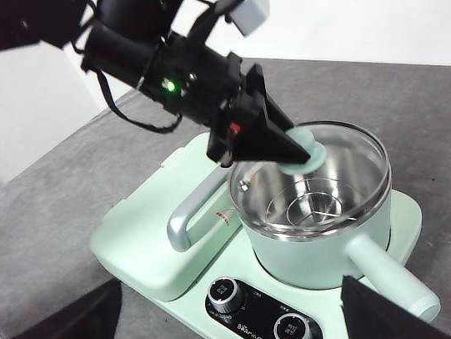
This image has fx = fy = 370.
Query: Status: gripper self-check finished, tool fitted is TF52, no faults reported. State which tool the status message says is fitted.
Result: The fitted tool is TF52.
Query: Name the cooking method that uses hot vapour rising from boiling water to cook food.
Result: Steaming
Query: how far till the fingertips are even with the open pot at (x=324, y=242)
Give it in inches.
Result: 7.6
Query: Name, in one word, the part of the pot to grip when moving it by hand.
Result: Handle
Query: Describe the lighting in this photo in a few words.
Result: Bright and fairly even
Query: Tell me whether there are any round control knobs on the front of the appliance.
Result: Yes, the appliance has round control knobs on its front.
